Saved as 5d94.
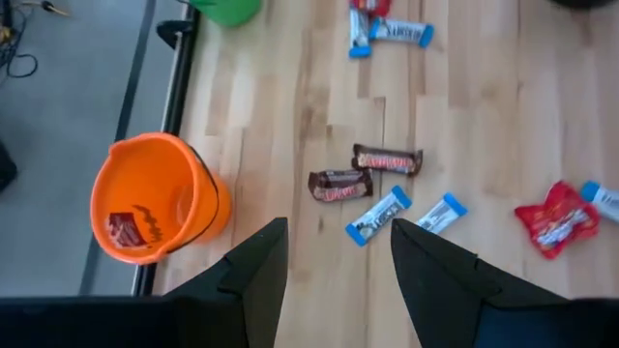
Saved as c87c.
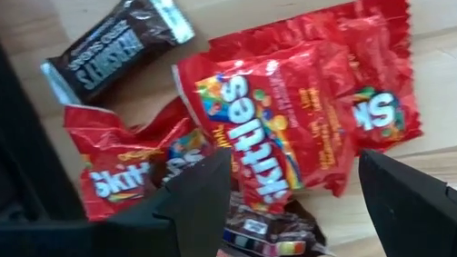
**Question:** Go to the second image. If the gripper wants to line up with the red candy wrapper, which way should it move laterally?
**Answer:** left

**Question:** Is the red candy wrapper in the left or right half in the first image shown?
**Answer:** right

